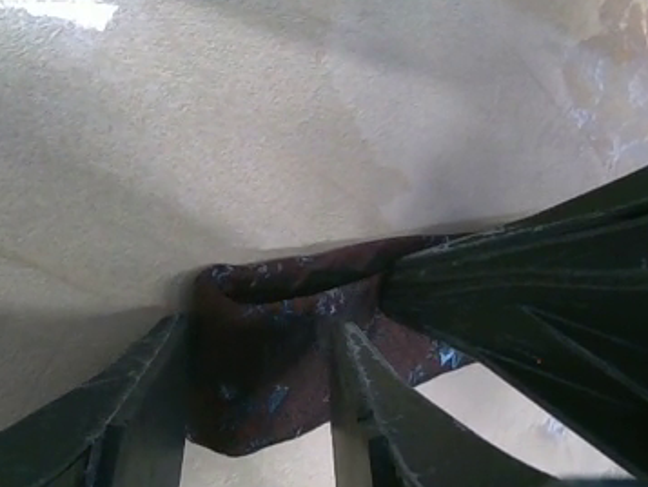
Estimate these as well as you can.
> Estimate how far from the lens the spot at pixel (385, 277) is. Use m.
Roughly 0.185 meters.
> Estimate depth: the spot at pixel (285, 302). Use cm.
Roughly 16.3 centimeters.
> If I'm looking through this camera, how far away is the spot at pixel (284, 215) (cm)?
Roughly 16.6 centimeters.
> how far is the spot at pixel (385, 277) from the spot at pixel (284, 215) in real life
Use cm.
Roughly 3.6 centimeters.
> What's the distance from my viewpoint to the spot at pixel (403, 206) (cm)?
Roughly 19.2 centimeters.
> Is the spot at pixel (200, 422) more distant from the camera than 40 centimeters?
Nope.
